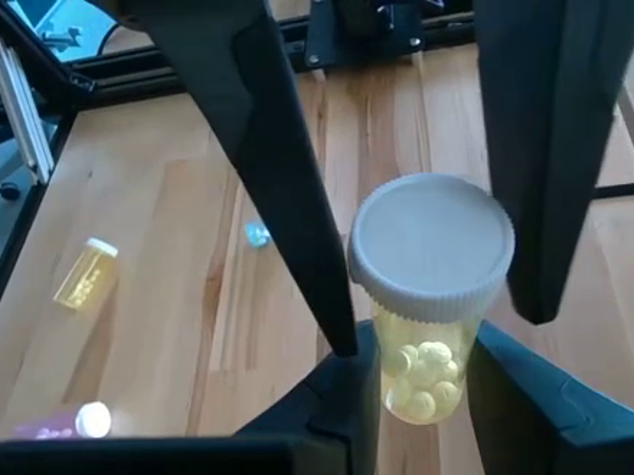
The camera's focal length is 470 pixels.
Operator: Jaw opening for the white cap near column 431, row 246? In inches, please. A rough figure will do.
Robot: 1 in
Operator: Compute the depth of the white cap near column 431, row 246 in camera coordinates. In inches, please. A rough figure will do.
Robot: 3 in
